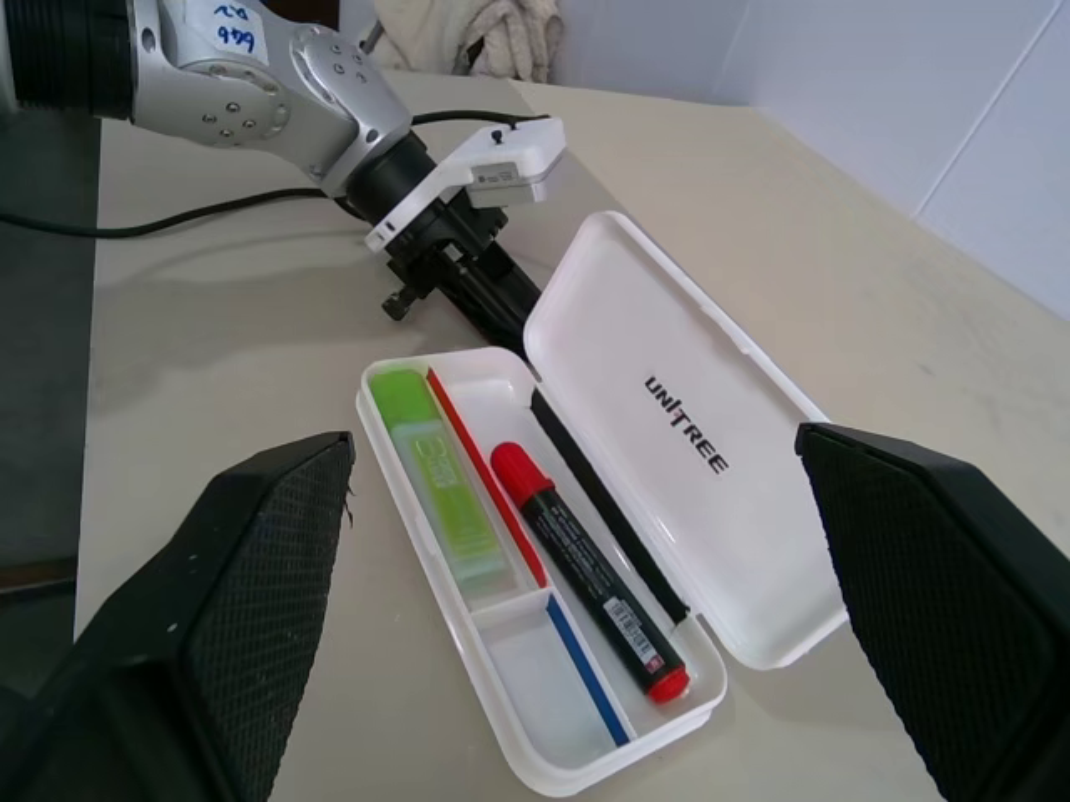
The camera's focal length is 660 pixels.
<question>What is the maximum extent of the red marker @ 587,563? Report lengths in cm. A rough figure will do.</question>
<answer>13</answer>
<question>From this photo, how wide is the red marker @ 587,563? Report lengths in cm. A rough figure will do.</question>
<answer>2</answer>
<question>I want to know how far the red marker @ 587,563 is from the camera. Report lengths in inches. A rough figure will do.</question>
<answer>11</answer>
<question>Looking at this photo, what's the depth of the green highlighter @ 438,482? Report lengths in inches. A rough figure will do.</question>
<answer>11</answer>
